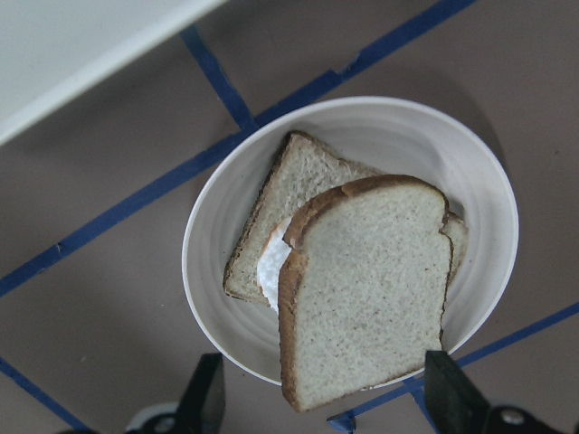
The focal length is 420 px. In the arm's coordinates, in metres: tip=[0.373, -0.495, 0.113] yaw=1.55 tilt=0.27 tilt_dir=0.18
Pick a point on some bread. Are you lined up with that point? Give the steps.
Bread: at (365, 271)
Where the gripper would land: (307, 287)
Gap right in the image: about 0.032 m
Gap up in the image: about 0.002 m
Image right, in the arm's axes = (cos(yaw), sin(yaw)) = (cos(1.55), sin(1.55)) = (0.021, 1.000)
Image up, in the arm's axes = (-sin(yaw), cos(yaw)) = (-1.000, 0.021)
Move = gap right * image right + gap up * image up = 0.032 * (0.021, 1.000) + 0.002 * (-1.000, 0.021) = (-0.001, 0.032) m
New position = tip + move = (0.373, -0.495) + (-0.001, 0.032) = (0.372, -0.463) m
Length of the move = sqrt((-0.001)^2 + 0.032^2) = 0.032 m
Lined up (within 0.02 m)? 0.032 >= 0.02, so no
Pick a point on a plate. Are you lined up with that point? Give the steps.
Plate: at (399, 136)
Where the gripper would land: (307, 287)
Gap right in the image: about 0.055 m
Gap up in the image: about 0.068 m
Image right, in the arm's axes = (cos(yaw), sin(yaw)) = (cos(1.55), sin(1.55)) = (0.021, 1.000)
Image up, in the arm's axes = (-sin(yaw), cos(yaw)) = (-1.000, 0.021)
Move = gap right * image right + gap up * image up = 0.055 * (0.021, 1.000) + 0.068 * (-1.000, 0.021) = (-0.067, 0.056) m
New position = tip + move = (0.373, -0.495) + (-0.067, 0.056) = (0.306, -0.439) m
Length of the move = sqrt((-0.067)^2 + 0.056^2) = 0.087 m
Lined up (within 0.02 m)? 0.087 >= 0.02, so no
